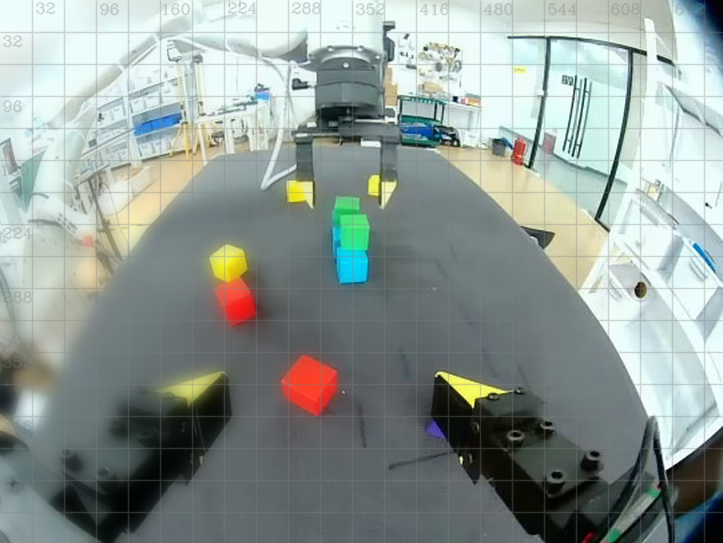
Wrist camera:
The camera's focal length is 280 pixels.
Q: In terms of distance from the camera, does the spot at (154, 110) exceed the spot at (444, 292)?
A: yes
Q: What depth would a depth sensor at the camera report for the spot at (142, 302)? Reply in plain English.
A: Along the camera's viewing axis, the spot at (142, 302) is 26.3 cm out.
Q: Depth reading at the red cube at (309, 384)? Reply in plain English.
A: From the viewpoint of this photo, the red cube at (309, 384) is 18.6 cm away.
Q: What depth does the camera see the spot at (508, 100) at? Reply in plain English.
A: Along the camera's viewing axis, the spot at (508, 100) is 403.1 cm out.
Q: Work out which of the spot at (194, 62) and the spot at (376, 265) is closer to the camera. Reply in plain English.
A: In the depth comparison of the spot at (194, 62) and the spot at (376, 265), the closer one is the spot at (376, 265).
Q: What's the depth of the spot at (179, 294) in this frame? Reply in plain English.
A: The estimated depth of the spot at (179, 294) from the camera is 28.0 cm.
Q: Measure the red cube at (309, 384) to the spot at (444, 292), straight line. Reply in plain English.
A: The distance of the red cube at (309, 384) from the spot at (444, 292) is about 19.3 cm.
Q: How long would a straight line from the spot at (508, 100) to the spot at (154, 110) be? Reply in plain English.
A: Straight-line distance, the spot at (508, 100) to the spot at (154, 110): 618.4 cm.
